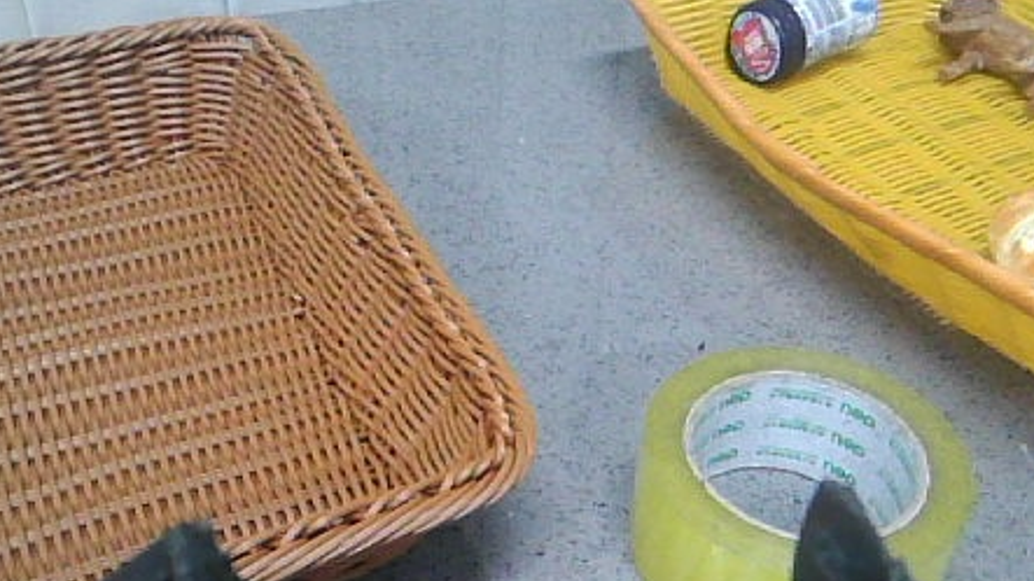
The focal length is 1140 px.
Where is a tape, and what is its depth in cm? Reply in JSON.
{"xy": [783, 418], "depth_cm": 42.5}
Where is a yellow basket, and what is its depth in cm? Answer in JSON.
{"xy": [902, 162], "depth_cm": 60.7}
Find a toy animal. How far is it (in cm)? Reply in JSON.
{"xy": [990, 40], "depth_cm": 67.2}
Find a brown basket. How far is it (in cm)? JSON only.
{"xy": [117, 297], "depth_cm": 48.5}
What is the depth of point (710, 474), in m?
0.433
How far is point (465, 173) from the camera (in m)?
0.596
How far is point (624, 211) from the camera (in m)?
0.574
